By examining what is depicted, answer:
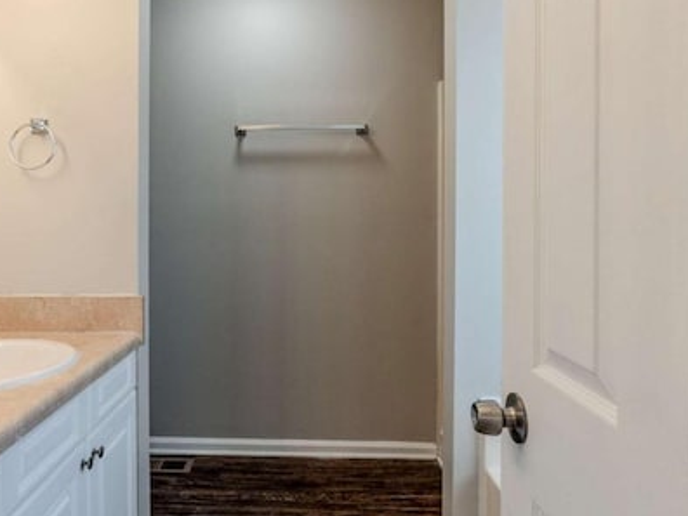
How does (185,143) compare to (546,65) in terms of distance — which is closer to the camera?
(546,65)

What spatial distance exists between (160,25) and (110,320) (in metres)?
1.70

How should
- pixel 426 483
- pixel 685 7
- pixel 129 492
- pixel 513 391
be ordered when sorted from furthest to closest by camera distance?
pixel 426 483 > pixel 129 492 > pixel 513 391 > pixel 685 7

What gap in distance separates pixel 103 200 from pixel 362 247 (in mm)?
1395

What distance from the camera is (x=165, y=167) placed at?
102 inches

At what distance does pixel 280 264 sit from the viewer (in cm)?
268

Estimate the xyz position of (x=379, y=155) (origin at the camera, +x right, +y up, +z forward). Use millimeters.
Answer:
(173, 536, 2670)

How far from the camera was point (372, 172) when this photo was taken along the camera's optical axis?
8.77 feet

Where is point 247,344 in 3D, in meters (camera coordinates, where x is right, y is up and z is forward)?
(-0.52, -0.45, 2.70)

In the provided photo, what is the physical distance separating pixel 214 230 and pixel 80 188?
1041mm

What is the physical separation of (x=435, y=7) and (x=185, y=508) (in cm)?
267

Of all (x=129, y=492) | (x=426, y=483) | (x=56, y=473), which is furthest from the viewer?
(x=426, y=483)

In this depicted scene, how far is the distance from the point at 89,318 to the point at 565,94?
1547mm

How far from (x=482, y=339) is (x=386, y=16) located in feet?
5.74

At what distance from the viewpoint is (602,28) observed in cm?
59

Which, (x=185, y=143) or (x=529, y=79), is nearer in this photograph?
(x=529, y=79)

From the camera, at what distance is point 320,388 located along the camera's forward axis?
2741 millimetres

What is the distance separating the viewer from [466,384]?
1.80 meters

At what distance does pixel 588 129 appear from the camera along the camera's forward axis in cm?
63

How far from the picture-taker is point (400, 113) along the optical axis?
267 cm

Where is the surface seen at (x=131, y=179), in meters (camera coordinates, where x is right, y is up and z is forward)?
(-0.72, 0.26, 1.64)

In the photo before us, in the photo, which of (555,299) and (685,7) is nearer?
(685,7)

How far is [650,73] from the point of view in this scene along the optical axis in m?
0.52
